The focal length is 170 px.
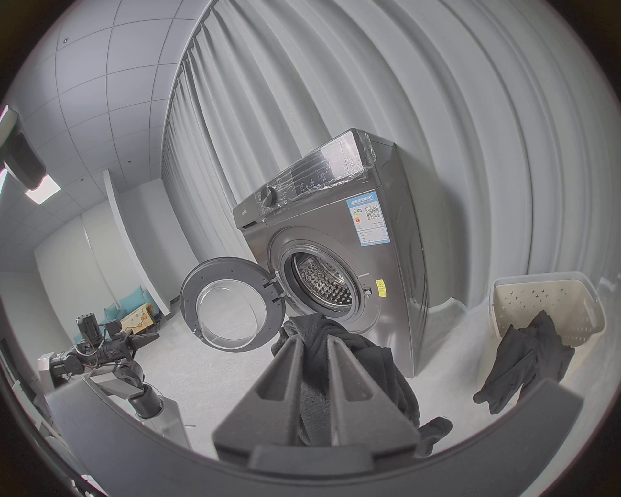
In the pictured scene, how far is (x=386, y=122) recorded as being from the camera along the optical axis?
52.3 centimetres

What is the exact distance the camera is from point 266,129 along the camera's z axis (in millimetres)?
883

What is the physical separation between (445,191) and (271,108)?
1.043 metres

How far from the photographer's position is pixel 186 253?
348.4cm

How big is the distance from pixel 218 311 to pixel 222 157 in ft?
3.988

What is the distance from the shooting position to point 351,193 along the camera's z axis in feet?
1.105

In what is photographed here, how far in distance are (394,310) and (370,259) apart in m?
0.164

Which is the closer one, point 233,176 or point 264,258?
point 264,258

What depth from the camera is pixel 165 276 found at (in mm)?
3060

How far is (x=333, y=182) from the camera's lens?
1.101ft

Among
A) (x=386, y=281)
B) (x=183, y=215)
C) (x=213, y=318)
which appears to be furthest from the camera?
(x=183, y=215)

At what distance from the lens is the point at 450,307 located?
0.730 metres

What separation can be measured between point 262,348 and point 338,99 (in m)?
1.506

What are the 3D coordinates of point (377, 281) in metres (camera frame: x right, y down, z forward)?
(0.166, 0.082, 0.399)

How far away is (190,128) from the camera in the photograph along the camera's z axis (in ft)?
4.381

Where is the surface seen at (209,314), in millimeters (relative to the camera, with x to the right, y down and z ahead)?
(-438, 282, 628)

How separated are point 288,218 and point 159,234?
431.5 centimetres

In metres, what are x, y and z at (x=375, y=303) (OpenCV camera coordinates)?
(0.180, 0.154, 0.444)

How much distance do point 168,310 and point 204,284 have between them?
10.091 feet

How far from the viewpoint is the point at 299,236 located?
20.06 inches

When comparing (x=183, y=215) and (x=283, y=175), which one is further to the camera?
(x=183, y=215)

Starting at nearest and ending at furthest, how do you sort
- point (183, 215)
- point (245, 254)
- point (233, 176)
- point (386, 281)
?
point (386, 281), point (233, 176), point (245, 254), point (183, 215)

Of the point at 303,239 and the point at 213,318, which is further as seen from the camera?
the point at 213,318
